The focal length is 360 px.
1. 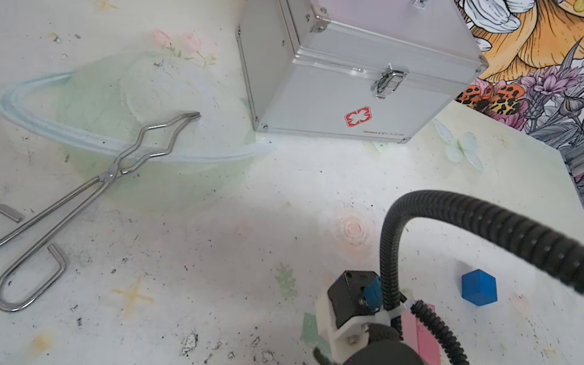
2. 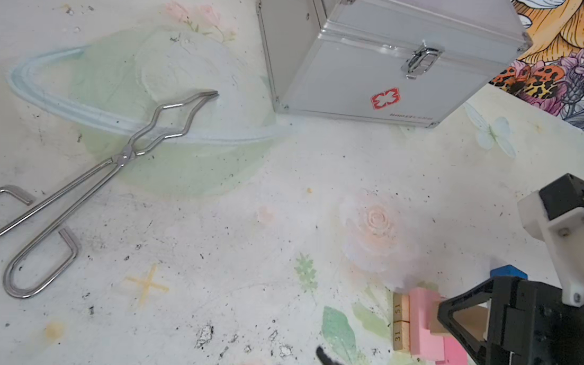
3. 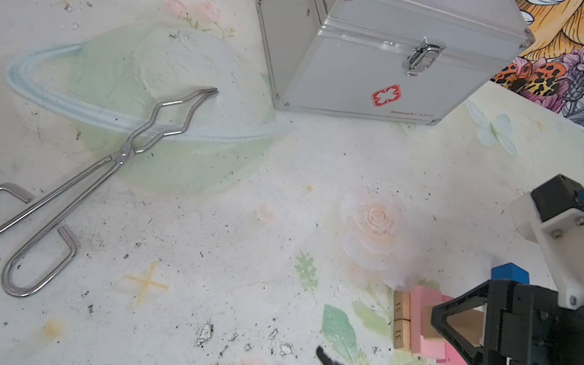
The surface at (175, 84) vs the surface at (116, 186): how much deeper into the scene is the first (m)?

0.064

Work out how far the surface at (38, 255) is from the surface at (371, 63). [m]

0.325

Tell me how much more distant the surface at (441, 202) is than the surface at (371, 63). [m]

0.090

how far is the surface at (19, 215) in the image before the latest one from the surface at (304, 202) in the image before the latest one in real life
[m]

0.238

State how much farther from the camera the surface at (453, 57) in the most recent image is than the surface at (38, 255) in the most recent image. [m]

0.109

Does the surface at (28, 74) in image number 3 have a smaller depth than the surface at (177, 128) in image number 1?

Yes

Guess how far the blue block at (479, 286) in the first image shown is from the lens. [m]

0.436

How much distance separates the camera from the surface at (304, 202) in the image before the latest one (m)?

0.378

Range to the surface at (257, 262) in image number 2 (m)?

0.331

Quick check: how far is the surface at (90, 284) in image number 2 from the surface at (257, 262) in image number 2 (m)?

0.131

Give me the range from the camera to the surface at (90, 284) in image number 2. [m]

0.276

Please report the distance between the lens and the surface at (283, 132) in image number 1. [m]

0.451

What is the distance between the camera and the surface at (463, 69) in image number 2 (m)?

0.397

